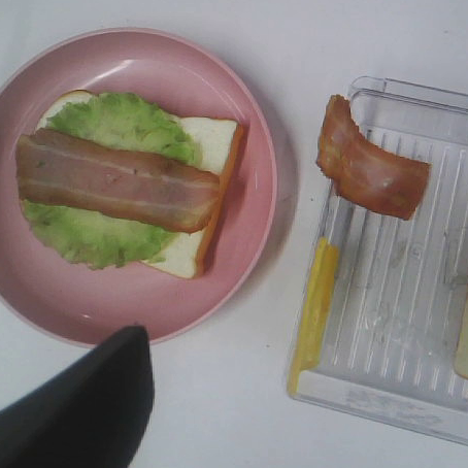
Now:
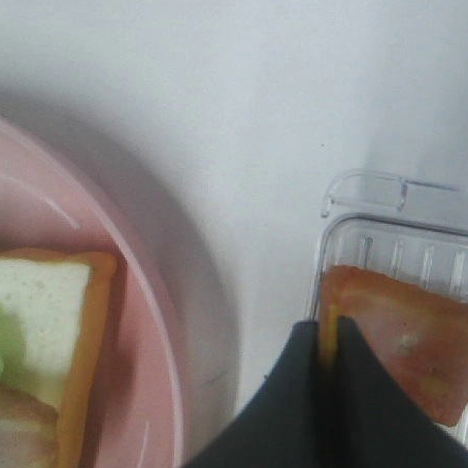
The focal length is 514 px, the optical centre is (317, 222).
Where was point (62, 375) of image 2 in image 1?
[218, 173]
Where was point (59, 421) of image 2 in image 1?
[217, 189]
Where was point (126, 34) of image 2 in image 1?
[257, 27]
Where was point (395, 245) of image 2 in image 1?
[382, 135]
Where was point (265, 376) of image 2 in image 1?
[311, 199]
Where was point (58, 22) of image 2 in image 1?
[224, 19]
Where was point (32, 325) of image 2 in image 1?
[207, 147]
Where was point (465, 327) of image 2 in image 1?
[415, 172]
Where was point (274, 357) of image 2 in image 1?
[316, 191]
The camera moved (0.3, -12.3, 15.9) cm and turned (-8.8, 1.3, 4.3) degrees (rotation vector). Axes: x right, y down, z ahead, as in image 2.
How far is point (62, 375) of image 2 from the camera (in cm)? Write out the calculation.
Same point in image 1: (218, 173)
Lens distortion: small
Without the rotation = (218, 173) rotated by (8.8, -1.3, -4.3) degrees = (197, 99)
Disparity in y = 99 − 375 = -276 px
Pixels from centre = 99 − 222 = -123 px
Depth = (focal length × move down − pixels from centre × move ahead) ÷ disparity = (514 × (-12.3) − (-123) × 15.9) ÷ (-276) = (-6322.2 − (-1955.7)) ÷ (-276) = -4366.5 ÷ (-276) = 15.8 cm
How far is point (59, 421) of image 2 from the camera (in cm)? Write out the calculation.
Same point in image 1: (217, 189)
Lens distortion: small
Without the rotation = (217, 189) rotated by (8.8, -1.3, -4.3) degrees = (197, 116)
Disparity in y = 116 − 421 = -305 px
Pixels from centre = 116 − 222 = -106 px
Depth = (focal length × move down − pixels from centre × move ahead) ÷ disparity = (514 × (-12.3) − (-106) × 15.9) ÷ (-305) = (-6322.2 − (-1685.4)) ÷ (-305) = -4636.8 ÷ (-305) = 15.2 cm
